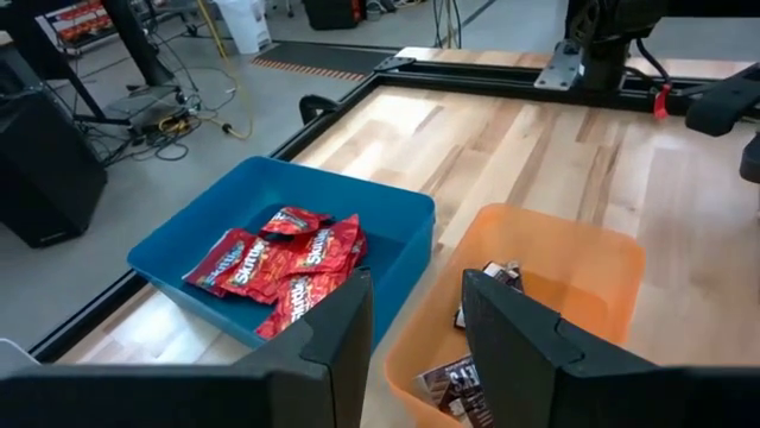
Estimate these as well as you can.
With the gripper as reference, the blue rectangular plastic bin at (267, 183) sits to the left.
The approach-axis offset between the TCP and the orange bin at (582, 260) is 19.7 centimeters.
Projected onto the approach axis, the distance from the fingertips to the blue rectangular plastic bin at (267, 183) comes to 37.1 centimeters.
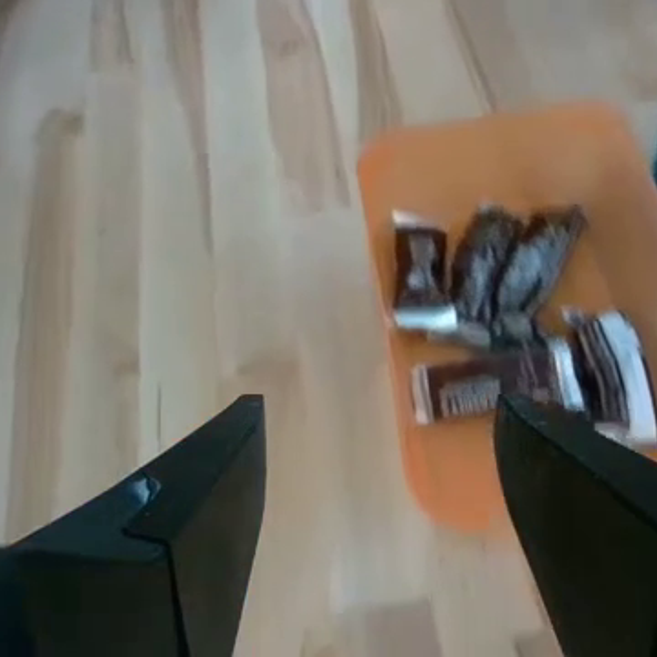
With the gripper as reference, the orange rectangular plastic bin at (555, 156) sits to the right.
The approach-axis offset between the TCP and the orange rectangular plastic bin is 22.3 centimeters.
